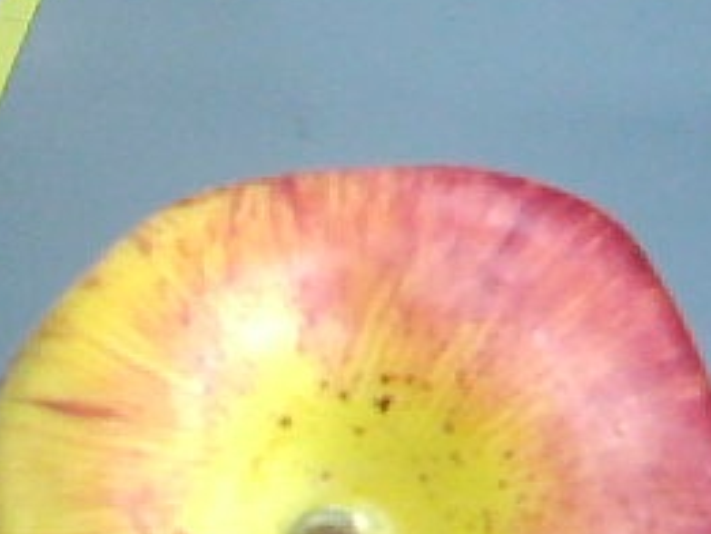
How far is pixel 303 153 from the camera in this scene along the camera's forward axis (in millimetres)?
1568

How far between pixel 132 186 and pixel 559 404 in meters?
1.465

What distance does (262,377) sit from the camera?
4.16 inches

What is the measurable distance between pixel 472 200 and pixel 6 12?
1726 millimetres

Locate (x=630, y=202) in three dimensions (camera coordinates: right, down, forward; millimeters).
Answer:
(308, -71, 1501)

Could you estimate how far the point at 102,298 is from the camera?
0.370 feet

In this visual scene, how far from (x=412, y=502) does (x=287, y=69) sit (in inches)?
61.97

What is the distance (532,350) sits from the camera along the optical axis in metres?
0.105

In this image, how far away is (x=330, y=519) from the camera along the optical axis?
0.342ft

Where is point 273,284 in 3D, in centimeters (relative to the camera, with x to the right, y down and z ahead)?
(-0.7, 0.1, 10.8)

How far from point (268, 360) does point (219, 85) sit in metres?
1.561

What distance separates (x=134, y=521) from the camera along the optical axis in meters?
0.102

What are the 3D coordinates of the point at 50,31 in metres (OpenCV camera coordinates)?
(-0.388, -0.300, 1.717)

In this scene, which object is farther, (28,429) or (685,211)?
(685,211)

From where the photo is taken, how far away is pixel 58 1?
175.5 centimetres

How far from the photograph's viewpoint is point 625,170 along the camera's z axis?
60.06 inches

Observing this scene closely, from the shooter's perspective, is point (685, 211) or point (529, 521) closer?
point (529, 521)

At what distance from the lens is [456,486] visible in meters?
0.104

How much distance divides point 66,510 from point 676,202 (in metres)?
1.444

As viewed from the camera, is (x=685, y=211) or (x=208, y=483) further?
(x=685, y=211)
